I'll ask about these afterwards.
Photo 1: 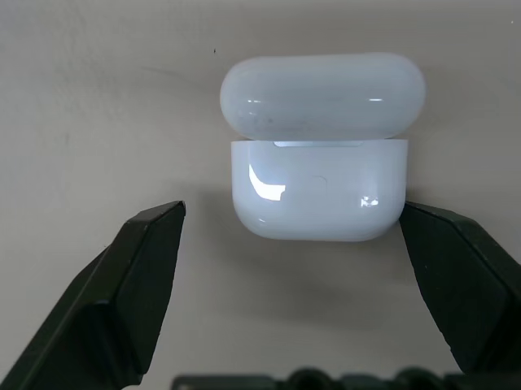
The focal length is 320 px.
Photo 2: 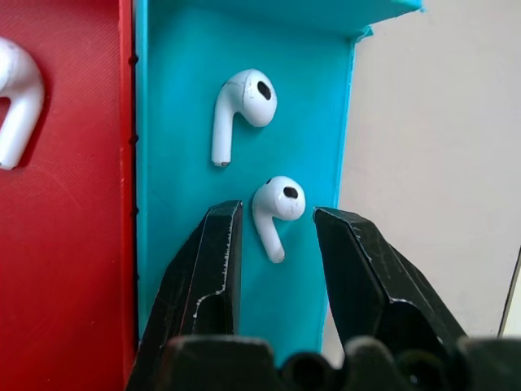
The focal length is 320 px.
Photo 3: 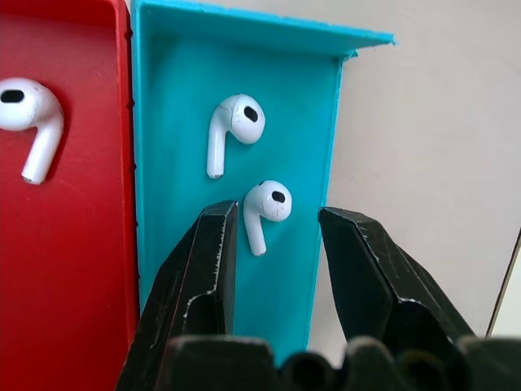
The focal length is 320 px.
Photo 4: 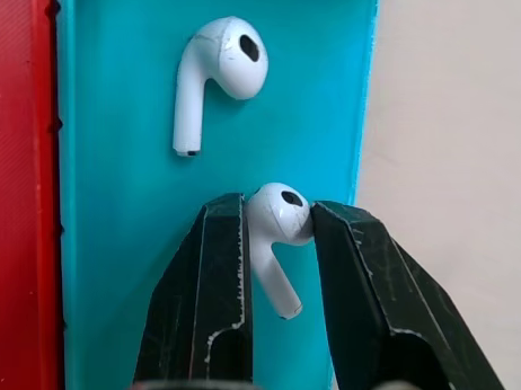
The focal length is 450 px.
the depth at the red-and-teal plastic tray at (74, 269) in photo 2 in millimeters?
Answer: 97 mm
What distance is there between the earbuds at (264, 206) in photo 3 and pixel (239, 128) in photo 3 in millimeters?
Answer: 30 mm
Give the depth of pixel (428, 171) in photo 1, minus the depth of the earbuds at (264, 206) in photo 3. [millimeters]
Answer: -24 mm
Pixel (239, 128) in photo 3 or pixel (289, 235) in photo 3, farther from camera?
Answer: Pixel (289, 235) in photo 3
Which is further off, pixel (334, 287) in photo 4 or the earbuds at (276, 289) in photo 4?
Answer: The earbuds at (276, 289) in photo 4
